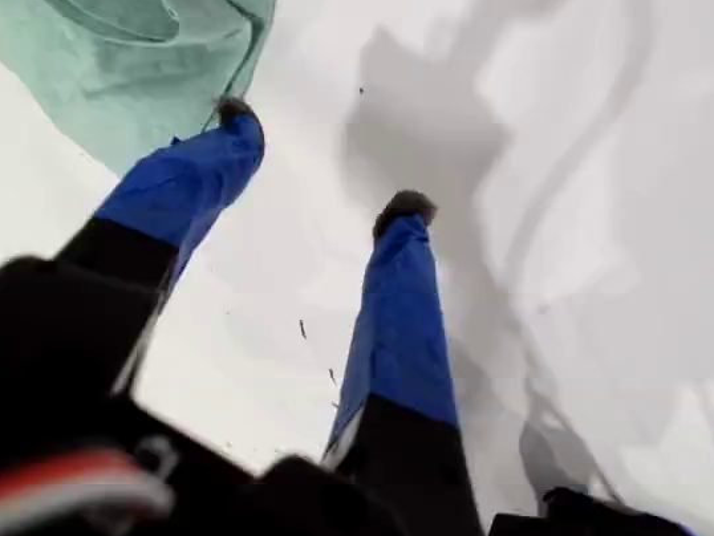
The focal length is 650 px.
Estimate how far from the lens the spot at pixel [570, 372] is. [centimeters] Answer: 30.9 centimetres
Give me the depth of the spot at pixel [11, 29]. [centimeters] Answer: 38.8 centimetres
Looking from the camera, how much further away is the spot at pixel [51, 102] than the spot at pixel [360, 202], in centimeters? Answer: 6.2 centimetres
